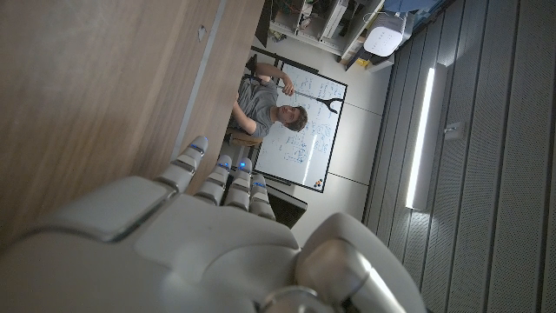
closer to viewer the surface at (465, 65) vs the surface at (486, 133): surface at (486, 133)
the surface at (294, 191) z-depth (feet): 7
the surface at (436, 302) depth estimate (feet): 4
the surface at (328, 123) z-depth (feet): 7
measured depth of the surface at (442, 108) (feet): 5
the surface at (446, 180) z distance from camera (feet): 5
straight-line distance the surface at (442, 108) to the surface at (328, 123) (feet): 3
